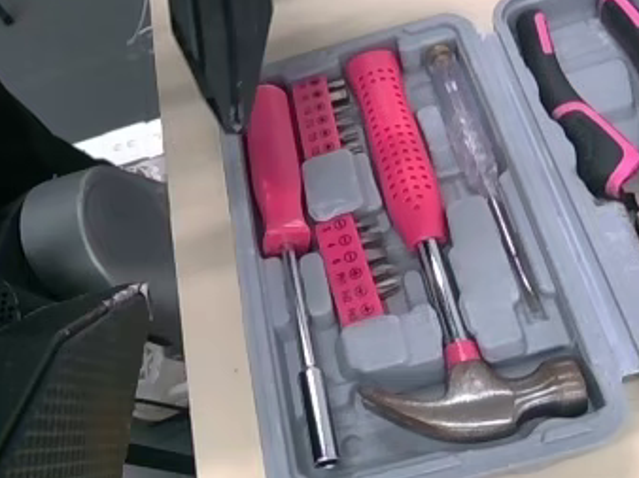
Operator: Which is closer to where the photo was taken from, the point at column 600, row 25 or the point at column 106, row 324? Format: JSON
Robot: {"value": "point at column 106, row 324"}
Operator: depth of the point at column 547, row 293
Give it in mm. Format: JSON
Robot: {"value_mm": 259}
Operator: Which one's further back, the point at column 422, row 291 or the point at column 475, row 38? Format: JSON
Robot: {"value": "point at column 475, row 38"}
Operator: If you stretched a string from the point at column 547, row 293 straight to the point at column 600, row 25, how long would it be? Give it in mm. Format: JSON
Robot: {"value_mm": 135}
